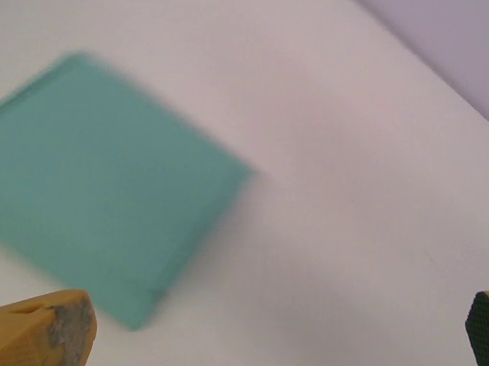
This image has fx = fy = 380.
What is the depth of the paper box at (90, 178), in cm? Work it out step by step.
Physical span ≈ 15.1 cm
Edge pixels: (33, 263), (147, 95)
Apparent span = √((147 − 33)² + (263 − 95)²) = 203 px
Depth = focal length × physical span ÷ apparent span = 380 × 15.1 ÷ 203 = 28.3 cm
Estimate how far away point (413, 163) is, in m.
0.400
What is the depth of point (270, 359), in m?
0.262
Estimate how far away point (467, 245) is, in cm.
37.9
